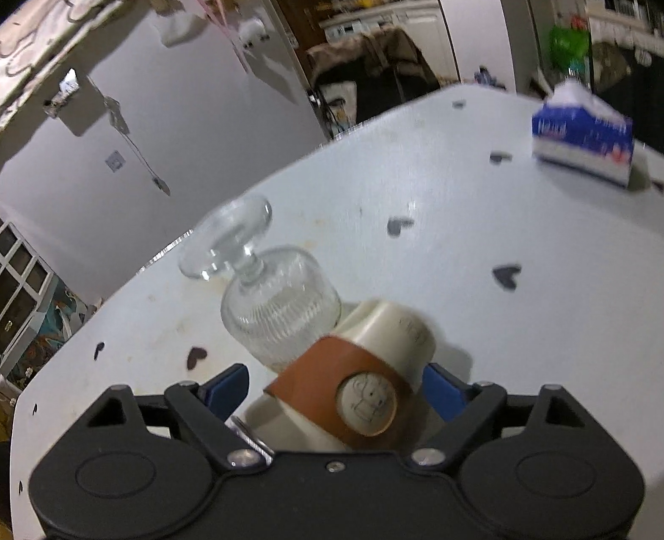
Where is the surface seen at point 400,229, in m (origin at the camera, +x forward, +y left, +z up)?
(0.294, -0.065, 0.039)

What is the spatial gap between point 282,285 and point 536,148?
0.307m

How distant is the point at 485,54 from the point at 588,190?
157.8 centimetres

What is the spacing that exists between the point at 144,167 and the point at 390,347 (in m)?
1.035

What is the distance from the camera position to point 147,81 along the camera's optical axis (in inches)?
28.32

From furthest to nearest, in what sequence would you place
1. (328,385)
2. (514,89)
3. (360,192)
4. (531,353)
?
(514,89) > (360,192) > (531,353) > (328,385)

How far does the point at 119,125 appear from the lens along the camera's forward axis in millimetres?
750

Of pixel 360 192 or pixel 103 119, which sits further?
pixel 103 119

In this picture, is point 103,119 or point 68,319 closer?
point 103,119

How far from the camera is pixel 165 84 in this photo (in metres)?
0.753

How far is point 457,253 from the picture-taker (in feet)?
0.822

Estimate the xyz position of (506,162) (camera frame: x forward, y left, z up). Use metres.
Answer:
(0.307, -0.198, 0.127)

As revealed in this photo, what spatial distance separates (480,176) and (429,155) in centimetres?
8.2

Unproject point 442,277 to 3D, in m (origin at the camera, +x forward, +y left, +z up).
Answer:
(0.240, -0.088, -0.005)

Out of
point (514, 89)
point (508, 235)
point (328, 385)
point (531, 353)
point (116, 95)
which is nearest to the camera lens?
point (328, 385)

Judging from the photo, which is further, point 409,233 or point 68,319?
point 68,319

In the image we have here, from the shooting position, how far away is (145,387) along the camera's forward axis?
27.9 cm

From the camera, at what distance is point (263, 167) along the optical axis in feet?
3.472

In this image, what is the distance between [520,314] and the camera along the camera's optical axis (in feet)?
0.634

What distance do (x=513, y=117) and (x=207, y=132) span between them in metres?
0.884

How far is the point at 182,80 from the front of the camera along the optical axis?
0.773 metres

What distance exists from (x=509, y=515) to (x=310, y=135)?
1.171 m

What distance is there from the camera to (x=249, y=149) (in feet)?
3.276
